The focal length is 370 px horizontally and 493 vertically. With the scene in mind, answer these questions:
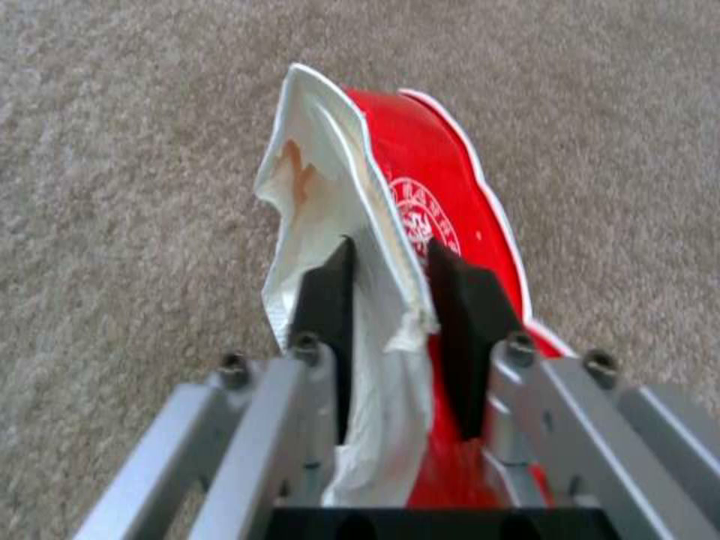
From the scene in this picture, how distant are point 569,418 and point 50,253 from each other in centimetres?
16.5

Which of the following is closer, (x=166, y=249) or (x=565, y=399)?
(x=565, y=399)

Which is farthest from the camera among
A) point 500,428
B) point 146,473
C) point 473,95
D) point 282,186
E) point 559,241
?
point 473,95

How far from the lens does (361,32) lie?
20.9 centimetres

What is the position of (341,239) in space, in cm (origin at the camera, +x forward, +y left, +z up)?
(11.8, 0.7, 0.7)

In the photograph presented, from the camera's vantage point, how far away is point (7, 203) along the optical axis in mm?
136

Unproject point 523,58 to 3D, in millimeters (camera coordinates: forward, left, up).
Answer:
(221, -97, 97)

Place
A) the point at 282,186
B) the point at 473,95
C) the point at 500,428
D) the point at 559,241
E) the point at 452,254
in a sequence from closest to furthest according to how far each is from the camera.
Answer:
the point at 500,428 < the point at 452,254 < the point at 282,186 < the point at 559,241 < the point at 473,95

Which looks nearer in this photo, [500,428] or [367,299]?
[500,428]

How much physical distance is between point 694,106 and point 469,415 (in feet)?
0.812

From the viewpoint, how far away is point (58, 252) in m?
0.131

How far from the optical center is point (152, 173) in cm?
15.0

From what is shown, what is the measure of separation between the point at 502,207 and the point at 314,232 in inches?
3.69

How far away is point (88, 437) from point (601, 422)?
0.132 metres

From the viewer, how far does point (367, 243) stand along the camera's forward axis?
0.341ft

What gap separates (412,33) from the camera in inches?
8.46

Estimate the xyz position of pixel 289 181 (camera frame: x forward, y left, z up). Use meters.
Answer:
(0.128, 0.026, 0.023)

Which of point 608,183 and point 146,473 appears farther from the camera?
point 608,183

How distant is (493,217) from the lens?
15.2 cm

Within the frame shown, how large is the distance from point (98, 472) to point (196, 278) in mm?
53

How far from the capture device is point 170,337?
0.124 metres

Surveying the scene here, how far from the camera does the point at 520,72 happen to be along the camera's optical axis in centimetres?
21.4

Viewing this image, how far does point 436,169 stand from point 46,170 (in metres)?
0.155
